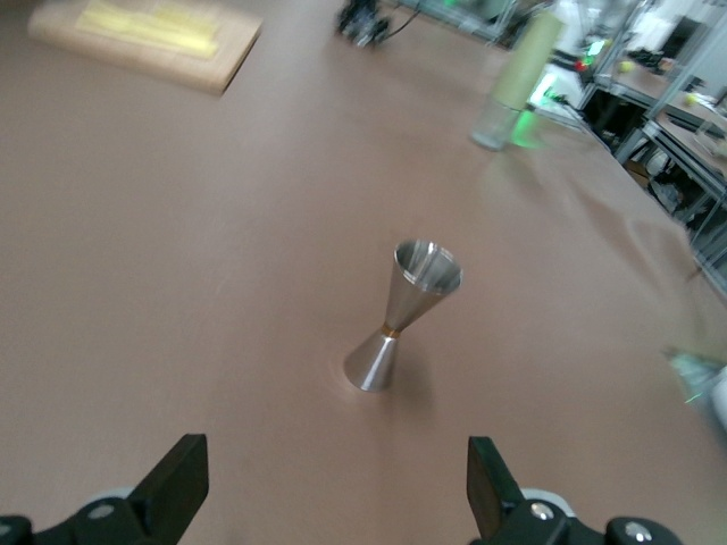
**In the end effector frame, what up/down move lines me up with the jigger at <410, 319>, in inches? Just the number. Count up as positive.**
0.9

